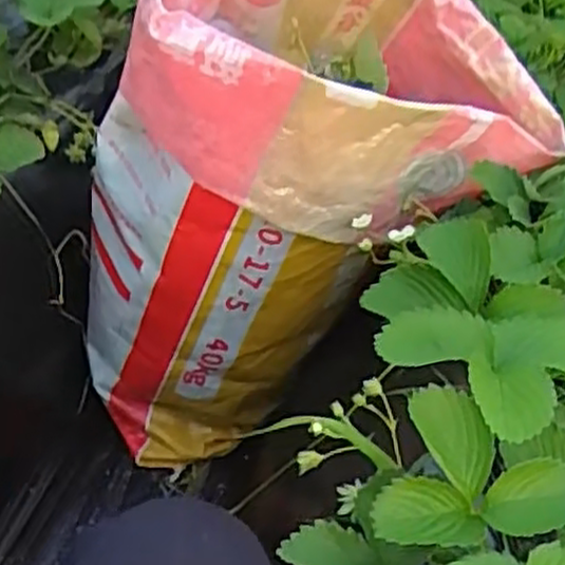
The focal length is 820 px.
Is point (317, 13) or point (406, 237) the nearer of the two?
point (406, 237)

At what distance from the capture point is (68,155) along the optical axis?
1.079 metres

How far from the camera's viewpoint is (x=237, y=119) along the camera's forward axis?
71.7 centimetres

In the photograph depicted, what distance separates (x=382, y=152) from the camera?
762mm

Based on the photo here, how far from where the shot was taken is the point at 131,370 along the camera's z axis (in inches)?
40.19

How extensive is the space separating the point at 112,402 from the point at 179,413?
8.6 centimetres

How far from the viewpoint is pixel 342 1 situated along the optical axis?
0.943 meters

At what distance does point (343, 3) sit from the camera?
955 mm

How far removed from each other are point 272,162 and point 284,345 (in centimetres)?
29.6

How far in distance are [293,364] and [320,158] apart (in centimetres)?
34.2

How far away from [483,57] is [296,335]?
37.6 centimetres

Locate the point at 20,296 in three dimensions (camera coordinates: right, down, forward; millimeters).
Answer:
(-324, 17, 1026)

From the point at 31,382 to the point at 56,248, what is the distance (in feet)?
0.577

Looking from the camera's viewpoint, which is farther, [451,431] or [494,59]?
[494,59]

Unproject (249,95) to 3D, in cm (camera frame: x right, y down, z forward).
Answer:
(-2.7, -15.7, 69.4)

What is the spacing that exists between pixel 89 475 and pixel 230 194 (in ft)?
1.419

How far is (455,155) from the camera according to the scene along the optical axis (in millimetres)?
811

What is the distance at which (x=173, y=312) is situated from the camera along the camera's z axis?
3.070 feet

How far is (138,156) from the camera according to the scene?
874mm

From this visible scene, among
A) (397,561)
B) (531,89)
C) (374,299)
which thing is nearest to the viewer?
(397,561)

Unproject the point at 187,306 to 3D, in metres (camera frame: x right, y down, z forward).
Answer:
(-0.106, 0.027, 0.922)

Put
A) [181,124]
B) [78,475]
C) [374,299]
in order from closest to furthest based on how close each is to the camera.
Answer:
1. [374,299]
2. [181,124]
3. [78,475]

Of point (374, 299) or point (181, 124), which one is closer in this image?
point (374, 299)
